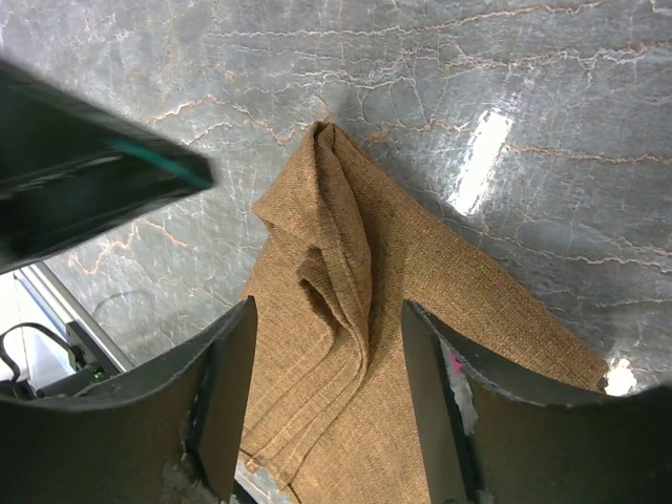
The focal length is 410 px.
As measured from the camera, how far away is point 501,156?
157 mm

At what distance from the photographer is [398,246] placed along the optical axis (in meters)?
0.181

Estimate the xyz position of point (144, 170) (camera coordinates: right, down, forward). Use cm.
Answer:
(-7.3, -3.2, 15.7)

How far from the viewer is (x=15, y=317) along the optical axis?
0.674m

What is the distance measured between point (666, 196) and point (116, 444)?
160mm

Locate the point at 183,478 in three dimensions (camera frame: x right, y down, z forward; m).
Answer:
(-0.029, 0.043, 0.077)

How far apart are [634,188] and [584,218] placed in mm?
17

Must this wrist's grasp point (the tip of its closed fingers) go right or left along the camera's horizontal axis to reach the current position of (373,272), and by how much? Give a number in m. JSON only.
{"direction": "right", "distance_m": 0.020}

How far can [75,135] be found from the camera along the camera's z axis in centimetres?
14.1

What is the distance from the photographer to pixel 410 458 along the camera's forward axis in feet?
0.690

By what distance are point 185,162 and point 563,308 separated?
15.9 centimetres

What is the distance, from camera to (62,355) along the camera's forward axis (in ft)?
1.857

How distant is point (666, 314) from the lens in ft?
0.448

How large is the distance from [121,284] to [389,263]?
318 millimetres

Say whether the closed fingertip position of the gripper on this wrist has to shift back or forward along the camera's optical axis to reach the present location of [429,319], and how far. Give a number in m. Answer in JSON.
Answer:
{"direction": "back", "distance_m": 0.028}

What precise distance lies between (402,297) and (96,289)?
0.390 metres

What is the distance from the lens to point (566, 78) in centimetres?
13.8

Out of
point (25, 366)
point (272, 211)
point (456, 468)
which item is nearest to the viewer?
point (456, 468)

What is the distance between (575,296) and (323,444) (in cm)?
17.4

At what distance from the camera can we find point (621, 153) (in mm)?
134

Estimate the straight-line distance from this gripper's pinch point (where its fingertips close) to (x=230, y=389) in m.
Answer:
0.049

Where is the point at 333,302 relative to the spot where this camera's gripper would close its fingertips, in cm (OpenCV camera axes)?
(0.2, 0.1, 3.3)

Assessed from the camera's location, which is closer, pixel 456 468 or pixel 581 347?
pixel 456 468

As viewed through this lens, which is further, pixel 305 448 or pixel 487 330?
pixel 305 448

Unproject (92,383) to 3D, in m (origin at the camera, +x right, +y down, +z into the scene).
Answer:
(-0.262, 0.142, 0.442)

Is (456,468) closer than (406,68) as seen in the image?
Yes

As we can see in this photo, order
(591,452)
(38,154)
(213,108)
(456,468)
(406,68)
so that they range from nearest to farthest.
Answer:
(591,452) < (456,468) < (38,154) < (406,68) < (213,108)
